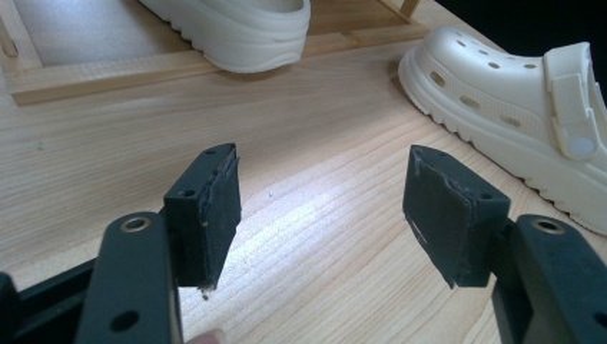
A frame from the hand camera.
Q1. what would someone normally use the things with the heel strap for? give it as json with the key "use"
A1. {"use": "wearing on the feet"}

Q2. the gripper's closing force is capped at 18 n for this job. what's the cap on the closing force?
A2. the closing force is capped at 18 n.

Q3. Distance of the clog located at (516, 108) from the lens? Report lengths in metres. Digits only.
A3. 0.260

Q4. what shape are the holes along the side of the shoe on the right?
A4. small rounded ovals

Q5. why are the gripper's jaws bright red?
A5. they're not red, they're black

